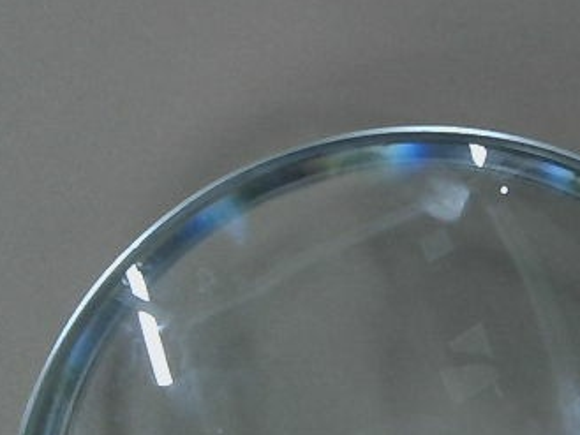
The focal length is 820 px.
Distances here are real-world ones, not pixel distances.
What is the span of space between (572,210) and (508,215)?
0.015m

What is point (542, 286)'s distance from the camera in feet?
0.617

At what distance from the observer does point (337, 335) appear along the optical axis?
0.634ft

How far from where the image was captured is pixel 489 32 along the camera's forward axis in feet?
0.627

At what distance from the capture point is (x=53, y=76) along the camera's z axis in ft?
0.659

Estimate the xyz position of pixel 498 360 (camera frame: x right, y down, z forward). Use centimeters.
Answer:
(4.9, 3.4, 19.0)

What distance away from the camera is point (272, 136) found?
0.198 metres

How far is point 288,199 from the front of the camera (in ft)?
0.633

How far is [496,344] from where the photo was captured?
0.190 metres

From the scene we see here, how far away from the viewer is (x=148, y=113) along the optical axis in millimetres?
200

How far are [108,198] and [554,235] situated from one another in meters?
0.107

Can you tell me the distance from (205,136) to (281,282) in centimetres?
3.9

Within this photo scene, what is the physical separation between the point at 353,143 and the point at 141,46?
5.5cm

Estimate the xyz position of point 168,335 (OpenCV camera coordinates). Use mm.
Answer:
(-28, 28, 196)

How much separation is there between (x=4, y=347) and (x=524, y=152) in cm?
13.3

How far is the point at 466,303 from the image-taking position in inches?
7.49

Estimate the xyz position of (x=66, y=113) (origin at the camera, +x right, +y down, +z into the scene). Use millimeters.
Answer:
(-53, -25, 201)

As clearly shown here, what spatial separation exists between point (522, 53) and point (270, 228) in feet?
0.240
